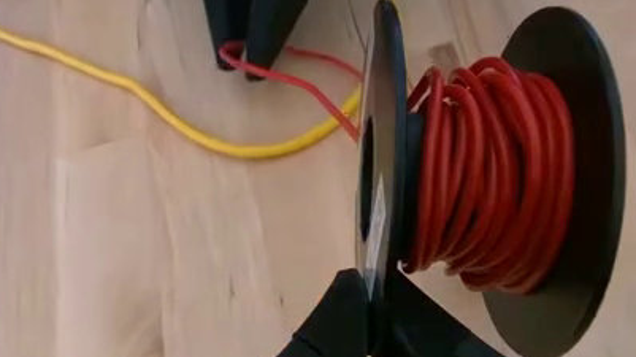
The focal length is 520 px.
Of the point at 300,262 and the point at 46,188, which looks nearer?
the point at 300,262

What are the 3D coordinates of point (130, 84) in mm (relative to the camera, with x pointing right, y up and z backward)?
(-82, 41, -227)

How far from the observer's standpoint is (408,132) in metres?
0.096

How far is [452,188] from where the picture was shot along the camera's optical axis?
9.2cm

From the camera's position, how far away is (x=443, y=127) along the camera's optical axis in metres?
0.095

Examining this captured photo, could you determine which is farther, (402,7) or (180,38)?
(180,38)

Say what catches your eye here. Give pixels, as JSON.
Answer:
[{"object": "reddish-orange cord", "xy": [494, 172]}]

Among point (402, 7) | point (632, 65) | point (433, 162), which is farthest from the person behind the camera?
point (402, 7)

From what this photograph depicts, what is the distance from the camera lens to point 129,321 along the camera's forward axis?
0.628 ft

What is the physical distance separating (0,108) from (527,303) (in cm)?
24.6

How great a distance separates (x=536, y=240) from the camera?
9.2 centimetres

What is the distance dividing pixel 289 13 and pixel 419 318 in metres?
0.141

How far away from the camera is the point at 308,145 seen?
0.201m

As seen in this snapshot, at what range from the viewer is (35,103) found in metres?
0.241

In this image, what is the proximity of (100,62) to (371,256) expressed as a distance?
0.191m

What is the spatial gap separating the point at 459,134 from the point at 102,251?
16.2 centimetres

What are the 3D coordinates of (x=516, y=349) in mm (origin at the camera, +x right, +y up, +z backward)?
(40, -35, -103)

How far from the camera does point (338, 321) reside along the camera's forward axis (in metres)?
0.075
